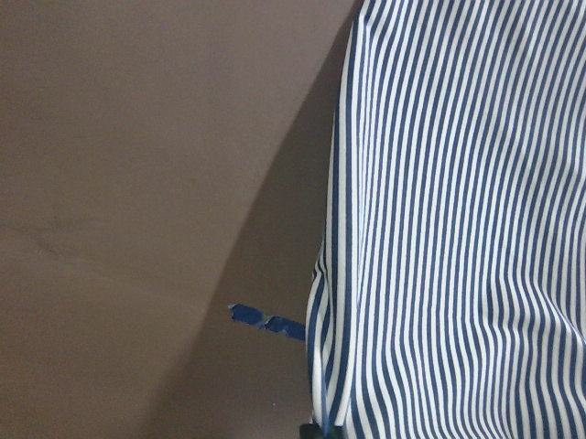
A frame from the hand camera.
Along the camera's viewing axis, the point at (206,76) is 235 millimetres out.
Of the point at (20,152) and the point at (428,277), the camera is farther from the point at (428,277).
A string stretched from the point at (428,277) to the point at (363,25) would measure 154 millimetres.
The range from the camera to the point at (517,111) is 271 millimetres.
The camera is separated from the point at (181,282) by 243 millimetres.
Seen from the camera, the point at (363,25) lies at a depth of 245 millimetres.
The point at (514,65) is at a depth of 267 millimetres.
